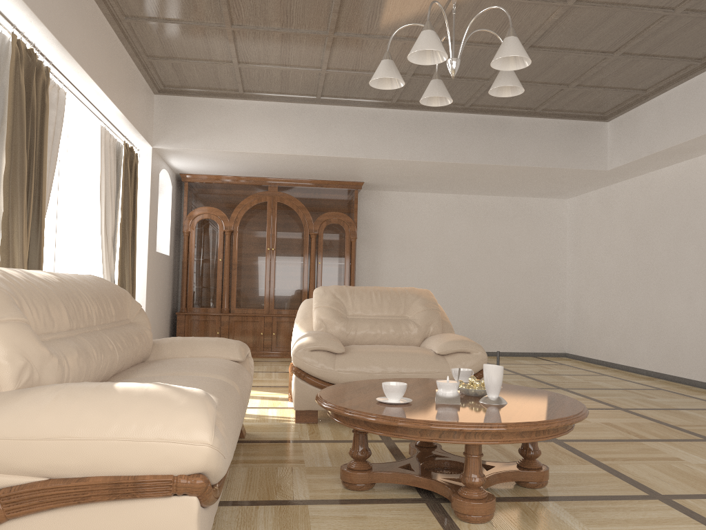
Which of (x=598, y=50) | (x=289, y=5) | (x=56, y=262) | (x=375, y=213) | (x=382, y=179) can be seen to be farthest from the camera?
(x=375, y=213)

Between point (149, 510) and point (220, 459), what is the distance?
21 cm

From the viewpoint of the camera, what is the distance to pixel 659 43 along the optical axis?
4.91 meters

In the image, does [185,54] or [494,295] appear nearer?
[185,54]

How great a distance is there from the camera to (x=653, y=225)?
6.86 meters

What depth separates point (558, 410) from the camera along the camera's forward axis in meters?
2.41

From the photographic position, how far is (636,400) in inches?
202

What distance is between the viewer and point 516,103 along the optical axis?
21.4 ft

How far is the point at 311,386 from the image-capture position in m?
3.94

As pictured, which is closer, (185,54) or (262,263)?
(185,54)

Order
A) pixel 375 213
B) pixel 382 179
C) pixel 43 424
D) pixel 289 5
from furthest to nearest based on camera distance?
pixel 375 213
pixel 382 179
pixel 289 5
pixel 43 424

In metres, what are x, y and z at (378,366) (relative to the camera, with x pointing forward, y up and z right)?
(3.95, -0.65, 0.16)

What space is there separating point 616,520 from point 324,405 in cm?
119

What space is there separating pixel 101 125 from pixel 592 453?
15.7 feet

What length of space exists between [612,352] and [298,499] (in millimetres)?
6221

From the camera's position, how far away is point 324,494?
2534 mm

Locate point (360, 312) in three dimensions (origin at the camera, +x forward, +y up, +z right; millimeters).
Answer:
(4580, -354, 54)

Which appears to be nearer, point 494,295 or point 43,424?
point 43,424

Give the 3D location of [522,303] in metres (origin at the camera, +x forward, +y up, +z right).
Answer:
(8.81, -0.55, 2.44)

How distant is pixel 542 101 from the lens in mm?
6429

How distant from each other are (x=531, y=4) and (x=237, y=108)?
329 cm

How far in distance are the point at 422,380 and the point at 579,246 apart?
20.1 ft

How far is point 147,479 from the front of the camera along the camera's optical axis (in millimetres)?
1548
